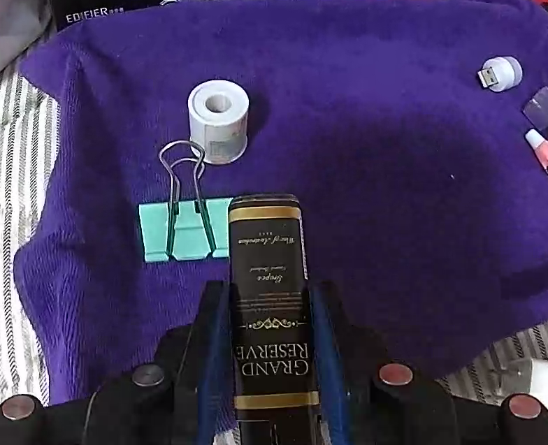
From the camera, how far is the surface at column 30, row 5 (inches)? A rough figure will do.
9 in
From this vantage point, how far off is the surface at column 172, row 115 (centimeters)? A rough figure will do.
22 cm
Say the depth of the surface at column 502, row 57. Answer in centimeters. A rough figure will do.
27 cm
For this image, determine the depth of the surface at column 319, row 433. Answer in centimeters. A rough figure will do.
11 cm
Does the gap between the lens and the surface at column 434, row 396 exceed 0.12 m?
no
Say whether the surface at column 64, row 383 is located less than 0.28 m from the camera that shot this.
yes
